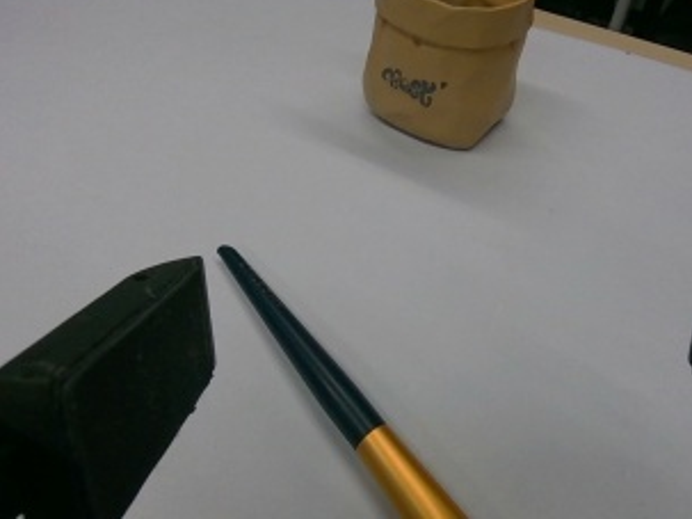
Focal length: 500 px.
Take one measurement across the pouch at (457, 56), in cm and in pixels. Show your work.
Real size ≈ 7.5 cm
Opposite edges: (371, 47), (516, 63)
Apparent size = sqrt((516 - 371)^2 + (63 - 47)^2) = 146 px
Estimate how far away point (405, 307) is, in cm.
19.8
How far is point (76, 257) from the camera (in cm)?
20.6
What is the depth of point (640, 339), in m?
0.193
